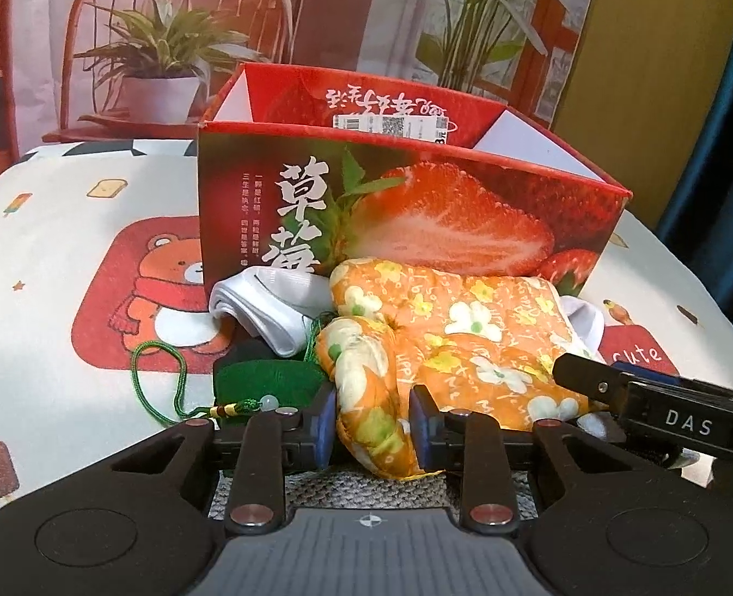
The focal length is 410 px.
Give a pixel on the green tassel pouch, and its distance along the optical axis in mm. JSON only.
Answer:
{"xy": [265, 382], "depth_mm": 166}

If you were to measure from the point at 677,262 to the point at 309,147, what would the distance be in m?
0.603

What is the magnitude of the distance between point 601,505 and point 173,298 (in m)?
0.282

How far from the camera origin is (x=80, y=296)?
0.249 m

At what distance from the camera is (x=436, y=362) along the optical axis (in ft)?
0.603

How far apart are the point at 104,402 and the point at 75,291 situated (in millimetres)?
110

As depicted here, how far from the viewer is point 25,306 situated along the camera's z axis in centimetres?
22.7

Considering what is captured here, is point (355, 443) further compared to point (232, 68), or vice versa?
point (232, 68)

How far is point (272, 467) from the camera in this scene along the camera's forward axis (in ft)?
0.244

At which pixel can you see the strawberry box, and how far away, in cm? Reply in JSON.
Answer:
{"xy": [411, 202], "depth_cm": 24.0}

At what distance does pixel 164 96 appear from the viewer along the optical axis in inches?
22.41

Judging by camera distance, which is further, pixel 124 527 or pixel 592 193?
pixel 592 193

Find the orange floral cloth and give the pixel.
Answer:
[465,344]

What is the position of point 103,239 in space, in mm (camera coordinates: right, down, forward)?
(-232, -51, 303)

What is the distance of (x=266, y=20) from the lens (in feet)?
1.715

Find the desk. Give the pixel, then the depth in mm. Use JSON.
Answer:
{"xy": [53, 256], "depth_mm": 273}

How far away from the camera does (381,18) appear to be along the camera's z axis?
54.6 cm

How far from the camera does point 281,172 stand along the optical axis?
21.4 cm

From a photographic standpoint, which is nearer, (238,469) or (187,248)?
(238,469)

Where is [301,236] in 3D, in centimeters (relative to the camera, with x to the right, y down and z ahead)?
(-4.0, -3.7, 24.3)

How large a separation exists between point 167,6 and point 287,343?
0.610m
